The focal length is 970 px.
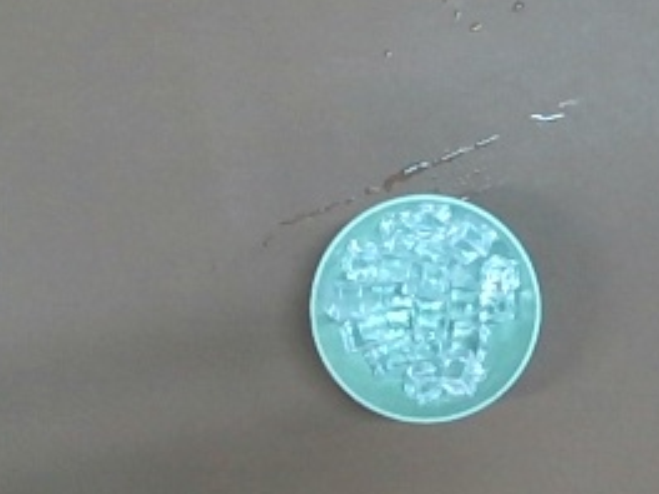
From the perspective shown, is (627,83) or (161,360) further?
(161,360)

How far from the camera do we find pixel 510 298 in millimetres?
573

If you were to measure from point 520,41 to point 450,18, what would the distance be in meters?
0.045

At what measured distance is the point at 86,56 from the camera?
24.61 inches

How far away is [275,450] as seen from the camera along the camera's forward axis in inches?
24.84

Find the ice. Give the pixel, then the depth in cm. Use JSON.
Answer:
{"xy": [420, 308], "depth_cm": 58.5}

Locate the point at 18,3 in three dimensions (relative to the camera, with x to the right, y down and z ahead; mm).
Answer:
(-193, -152, 627)

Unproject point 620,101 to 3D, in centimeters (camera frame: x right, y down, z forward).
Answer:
(18.2, -9.1, 59.1)

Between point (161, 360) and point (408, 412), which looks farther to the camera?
point (161, 360)

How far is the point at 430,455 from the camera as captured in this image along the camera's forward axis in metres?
0.620

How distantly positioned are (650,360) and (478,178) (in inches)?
6.31

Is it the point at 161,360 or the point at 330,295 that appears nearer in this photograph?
the point at 330,295

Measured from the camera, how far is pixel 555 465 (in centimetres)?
61.2

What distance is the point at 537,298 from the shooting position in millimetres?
558

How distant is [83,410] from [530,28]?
37.6 centimetres

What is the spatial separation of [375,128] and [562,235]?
0.136m

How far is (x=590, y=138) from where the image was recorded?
0.594 m

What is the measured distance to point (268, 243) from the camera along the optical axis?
62.2 centimetres
